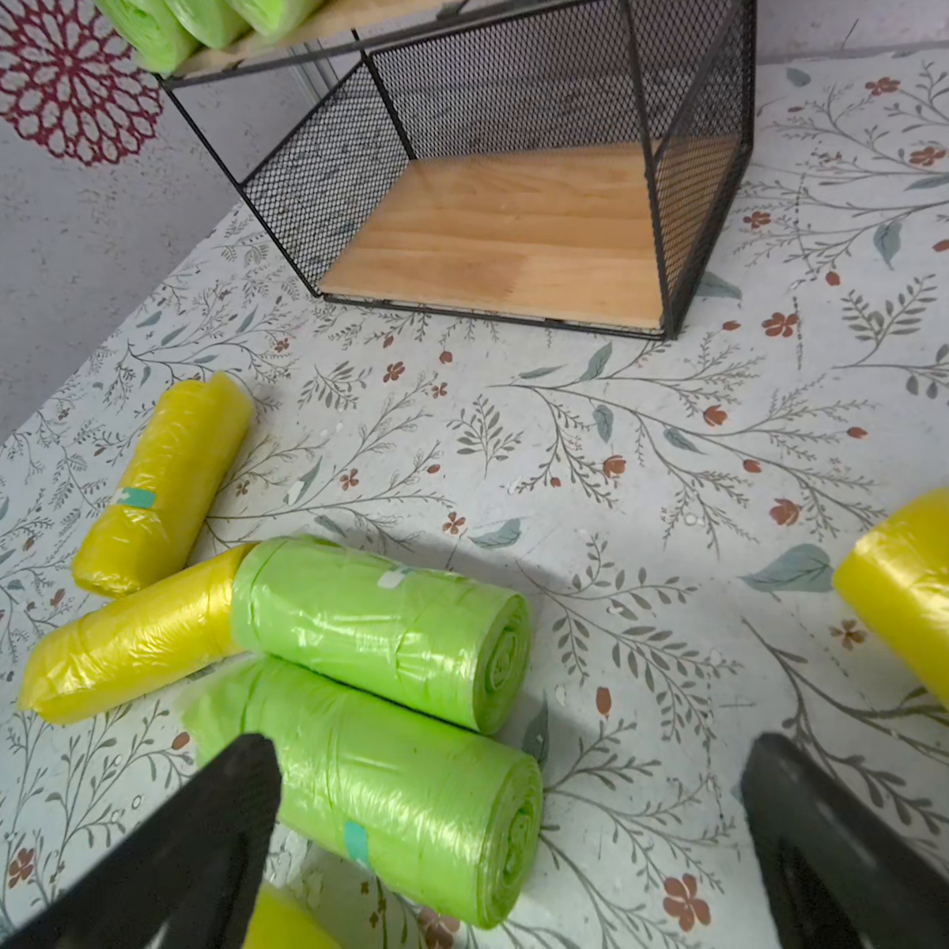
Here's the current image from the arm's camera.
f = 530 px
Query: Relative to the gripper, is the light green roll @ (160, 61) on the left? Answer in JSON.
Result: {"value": true}
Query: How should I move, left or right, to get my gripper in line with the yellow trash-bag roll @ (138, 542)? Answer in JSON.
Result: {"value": "left"}
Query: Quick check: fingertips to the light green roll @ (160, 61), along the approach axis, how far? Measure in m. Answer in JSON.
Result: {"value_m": 0.295}
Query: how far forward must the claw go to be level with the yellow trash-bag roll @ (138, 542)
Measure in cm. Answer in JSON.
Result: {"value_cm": 18.6}
